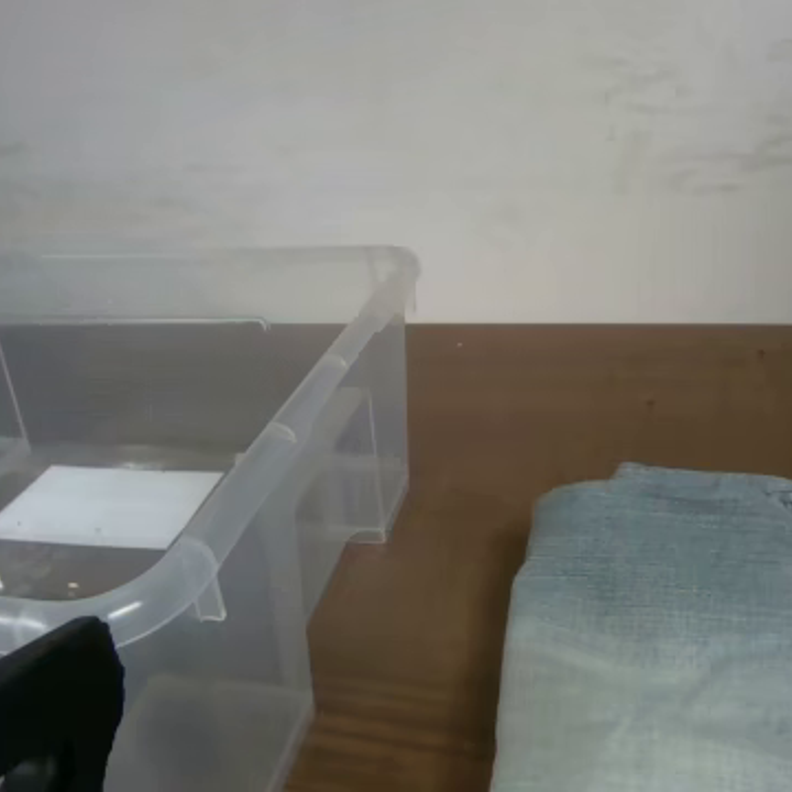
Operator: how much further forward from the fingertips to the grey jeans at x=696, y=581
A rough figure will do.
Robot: That'd be 146 mm.
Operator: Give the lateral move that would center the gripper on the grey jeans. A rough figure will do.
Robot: I'd say 90 mm right.
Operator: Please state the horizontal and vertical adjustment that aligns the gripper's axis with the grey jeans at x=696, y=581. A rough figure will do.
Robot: You'd move 90 mm right and 107 mm down.
